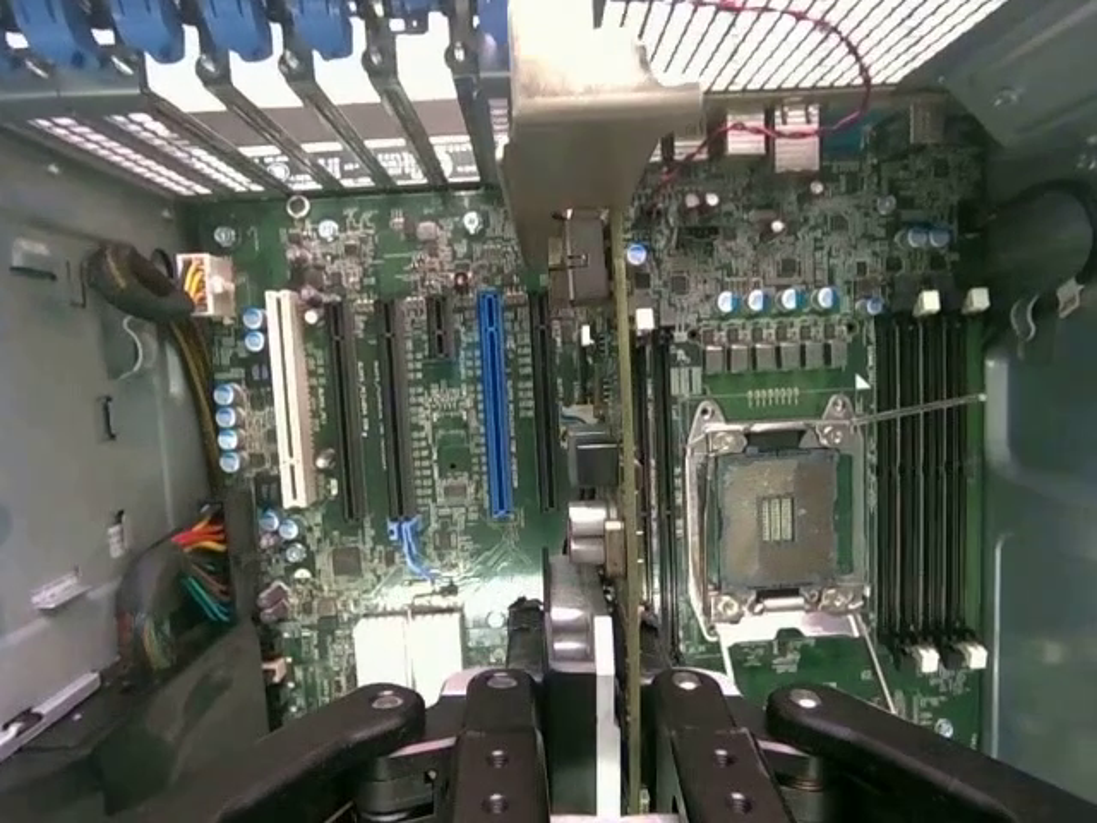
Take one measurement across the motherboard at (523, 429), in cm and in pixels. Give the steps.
Actual size ≈ 31.4 cm
Edge pixels: (221, 429), (981, 429)
Size in the image = 981 - 221 = 760 px
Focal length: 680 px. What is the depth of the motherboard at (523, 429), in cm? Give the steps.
Distance from the camera = focal length * actual size / size in the image = 680 * 31.4 / 760 = 28.1 cm
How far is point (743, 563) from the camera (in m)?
0.282
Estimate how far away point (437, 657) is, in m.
0.280
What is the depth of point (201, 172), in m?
0.230
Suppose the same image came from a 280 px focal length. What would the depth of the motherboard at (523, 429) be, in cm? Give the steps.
Distance from the camera = focal length * actual size / size in the image = 280 * 31.4 / 760 = 11.6 cm
